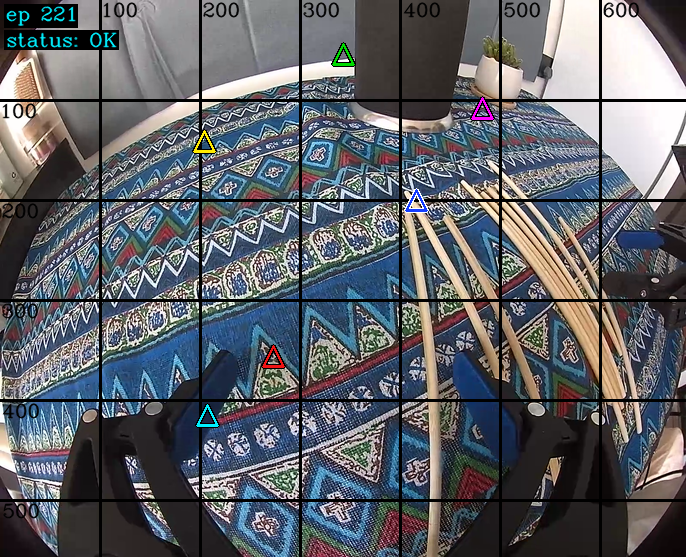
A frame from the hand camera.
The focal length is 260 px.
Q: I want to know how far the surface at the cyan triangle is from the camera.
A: 76 mm
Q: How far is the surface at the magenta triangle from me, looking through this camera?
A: 270 mm
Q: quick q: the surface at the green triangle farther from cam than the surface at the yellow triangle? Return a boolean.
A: true
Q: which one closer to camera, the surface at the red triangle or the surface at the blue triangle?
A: the surface at the red triangle
